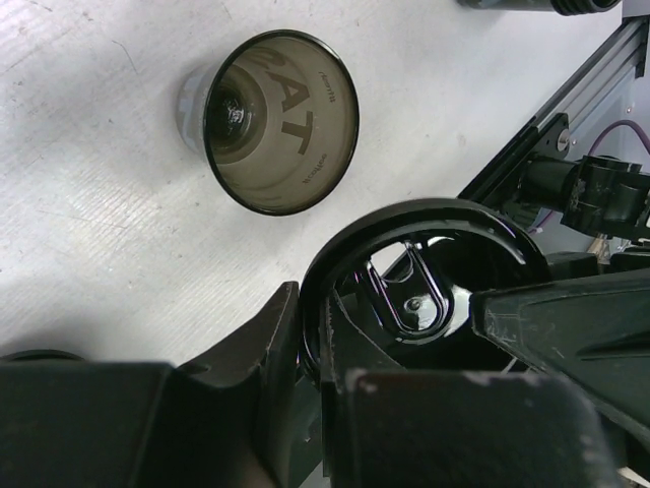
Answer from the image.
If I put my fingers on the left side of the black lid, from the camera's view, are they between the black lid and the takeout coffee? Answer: Yes
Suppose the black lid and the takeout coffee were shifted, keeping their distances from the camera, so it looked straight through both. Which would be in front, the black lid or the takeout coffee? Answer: The black lid
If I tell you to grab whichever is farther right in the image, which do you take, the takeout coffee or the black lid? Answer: The black lid
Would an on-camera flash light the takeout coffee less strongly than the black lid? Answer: Yes
